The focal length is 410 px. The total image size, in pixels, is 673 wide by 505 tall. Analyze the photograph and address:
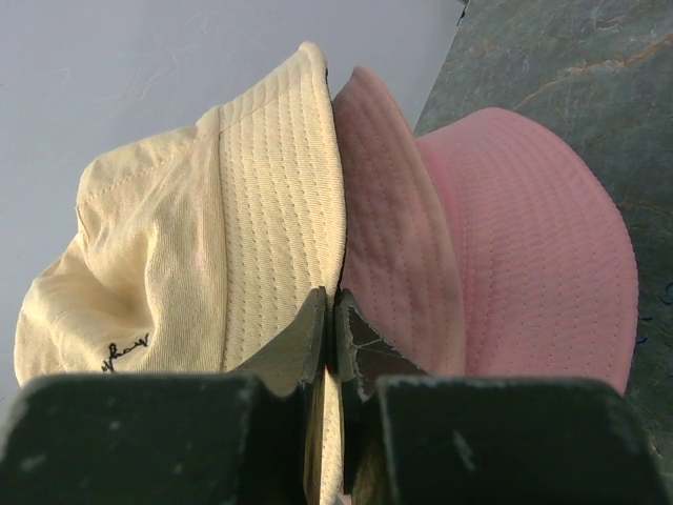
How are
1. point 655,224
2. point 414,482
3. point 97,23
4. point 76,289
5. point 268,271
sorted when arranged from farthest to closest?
point 97,23
point 655,224
point 76,289
point 268,271
point 414,482

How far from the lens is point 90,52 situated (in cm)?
51.5

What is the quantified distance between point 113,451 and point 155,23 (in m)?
0.62

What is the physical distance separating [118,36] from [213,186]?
488 mm

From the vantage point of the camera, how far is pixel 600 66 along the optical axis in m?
0.32

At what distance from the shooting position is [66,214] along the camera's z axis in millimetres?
574

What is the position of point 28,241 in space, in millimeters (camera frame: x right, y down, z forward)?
(-433, -17, 572)

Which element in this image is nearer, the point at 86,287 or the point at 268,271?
the point at 268,271

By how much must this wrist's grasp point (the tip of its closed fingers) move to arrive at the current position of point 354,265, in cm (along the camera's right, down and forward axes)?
(0.9, -1.2, 0.4)

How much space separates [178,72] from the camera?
54.9 centimetres

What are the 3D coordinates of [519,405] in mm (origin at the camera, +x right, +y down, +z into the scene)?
(15, 12, 33)

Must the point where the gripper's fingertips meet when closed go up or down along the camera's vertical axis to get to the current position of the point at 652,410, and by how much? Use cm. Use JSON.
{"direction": "down", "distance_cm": 7.0}

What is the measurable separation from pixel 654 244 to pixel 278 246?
0.23 metres

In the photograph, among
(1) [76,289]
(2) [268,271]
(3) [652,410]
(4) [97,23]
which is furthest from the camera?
(4) [97,23]

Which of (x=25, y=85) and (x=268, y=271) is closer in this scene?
(x=268, y=271)

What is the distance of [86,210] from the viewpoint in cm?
18.8

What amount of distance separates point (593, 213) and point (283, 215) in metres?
0.13

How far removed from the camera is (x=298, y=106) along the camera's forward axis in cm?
16.1

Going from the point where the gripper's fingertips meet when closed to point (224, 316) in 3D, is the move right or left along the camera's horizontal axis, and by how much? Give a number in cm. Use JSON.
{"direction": "left", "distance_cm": 3.9}

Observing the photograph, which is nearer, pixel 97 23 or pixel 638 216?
pixel 638 216

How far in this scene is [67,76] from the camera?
0.52 metres

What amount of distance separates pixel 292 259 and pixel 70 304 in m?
0.11

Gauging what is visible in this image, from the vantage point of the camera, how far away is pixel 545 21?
0.39 meters

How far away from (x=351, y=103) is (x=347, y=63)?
484 mm

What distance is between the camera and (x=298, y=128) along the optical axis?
6.24 inches

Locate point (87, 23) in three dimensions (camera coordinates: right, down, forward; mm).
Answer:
(-308, -285, 504)

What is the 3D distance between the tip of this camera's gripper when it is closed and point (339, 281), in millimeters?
14
